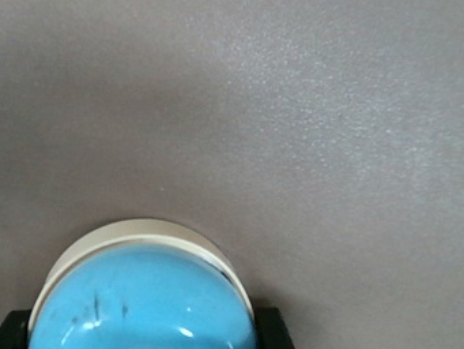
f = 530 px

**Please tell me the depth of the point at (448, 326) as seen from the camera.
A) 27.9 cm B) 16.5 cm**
B

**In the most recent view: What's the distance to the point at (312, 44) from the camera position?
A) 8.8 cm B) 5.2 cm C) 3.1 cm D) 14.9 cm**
D

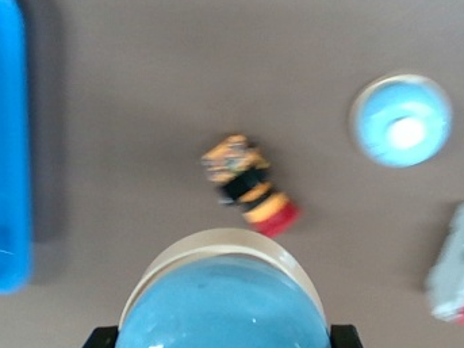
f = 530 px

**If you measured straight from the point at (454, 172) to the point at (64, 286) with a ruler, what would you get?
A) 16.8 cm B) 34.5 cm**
B

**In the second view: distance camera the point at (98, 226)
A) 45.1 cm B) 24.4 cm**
A

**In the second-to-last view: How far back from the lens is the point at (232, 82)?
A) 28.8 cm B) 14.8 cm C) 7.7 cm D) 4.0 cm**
B

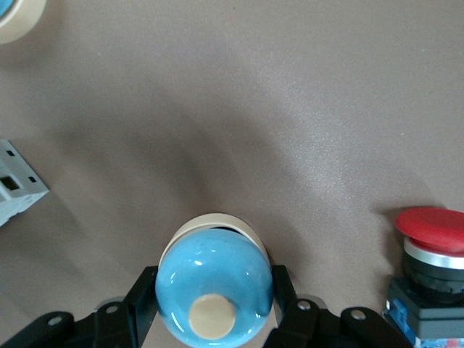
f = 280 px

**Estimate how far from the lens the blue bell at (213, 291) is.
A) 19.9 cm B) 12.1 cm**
B

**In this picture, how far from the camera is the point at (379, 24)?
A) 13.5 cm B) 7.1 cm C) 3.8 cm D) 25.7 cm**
A

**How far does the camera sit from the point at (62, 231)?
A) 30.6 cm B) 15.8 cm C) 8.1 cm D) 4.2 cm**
B

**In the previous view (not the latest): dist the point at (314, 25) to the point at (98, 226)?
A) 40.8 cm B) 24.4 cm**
B

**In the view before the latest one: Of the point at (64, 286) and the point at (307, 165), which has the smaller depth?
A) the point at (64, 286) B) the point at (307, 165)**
B

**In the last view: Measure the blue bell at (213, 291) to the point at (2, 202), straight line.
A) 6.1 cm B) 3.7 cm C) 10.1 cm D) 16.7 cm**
C

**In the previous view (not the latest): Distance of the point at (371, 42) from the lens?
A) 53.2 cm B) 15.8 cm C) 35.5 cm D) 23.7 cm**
C

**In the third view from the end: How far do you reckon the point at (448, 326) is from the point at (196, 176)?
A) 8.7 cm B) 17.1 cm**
A

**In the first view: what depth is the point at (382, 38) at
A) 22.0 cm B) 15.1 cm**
B

